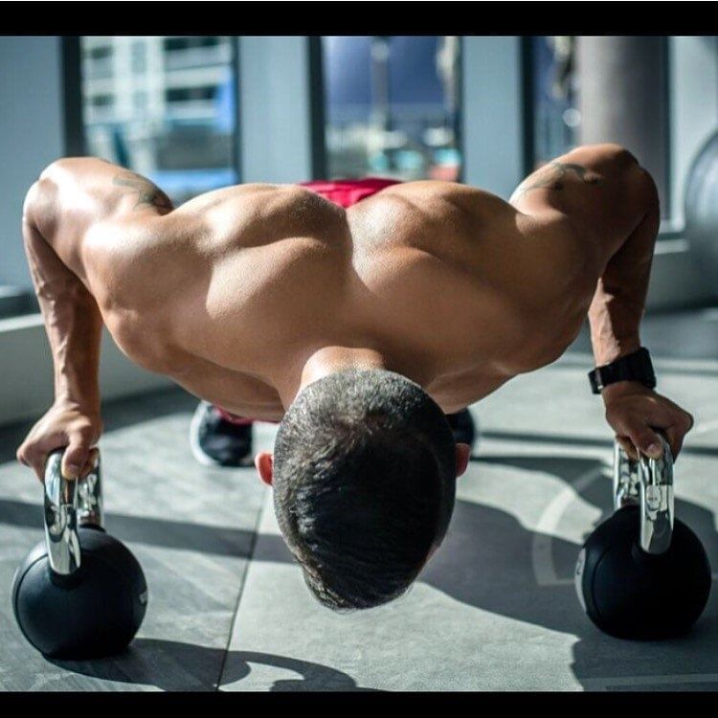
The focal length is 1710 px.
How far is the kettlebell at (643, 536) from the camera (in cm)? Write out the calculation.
Opposite edges: (665, 443), (665, 640)
Real span ≈ 21.0 cm
Span in the image = 640 - 443 = 197 px
Depth = focal length × real span / span in the image = 1710 × 21.0 / 197 = 182.3 cm
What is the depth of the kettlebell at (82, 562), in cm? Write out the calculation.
Opposite edges: (61, 451), (61, 660)
Real span ≈ 21.9 cm
Span in the image = 660 - 451 = 209 px
Depth = focal length × real span / span in the image = 1710 × 21.9 / 209 = 179.2 cm
